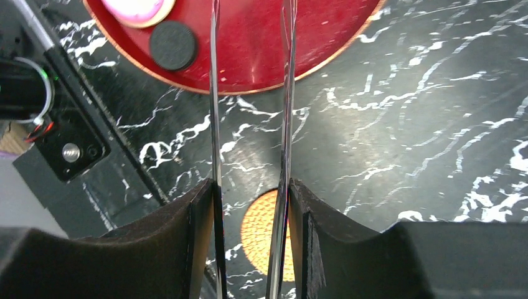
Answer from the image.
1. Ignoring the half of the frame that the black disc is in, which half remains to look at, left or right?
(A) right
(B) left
A
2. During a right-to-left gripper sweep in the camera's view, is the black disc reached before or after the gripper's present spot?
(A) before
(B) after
B
